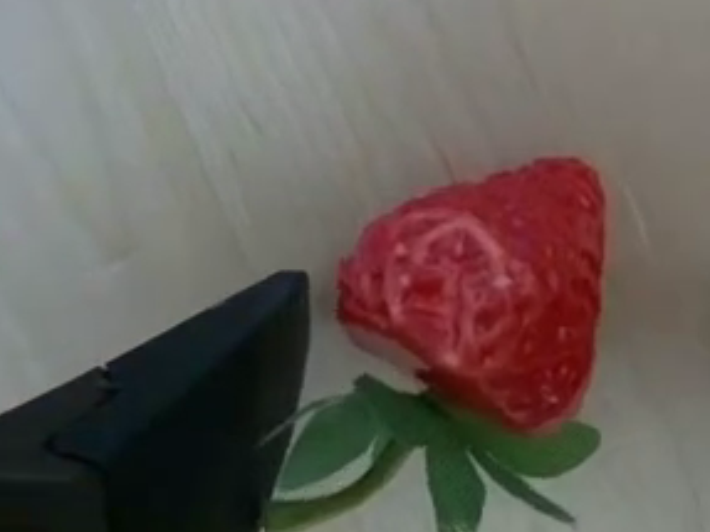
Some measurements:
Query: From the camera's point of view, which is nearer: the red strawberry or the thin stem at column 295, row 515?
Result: red strawberry
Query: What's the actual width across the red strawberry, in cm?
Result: 3.1
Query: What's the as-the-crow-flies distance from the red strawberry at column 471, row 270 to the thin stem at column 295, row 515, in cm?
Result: 5.3
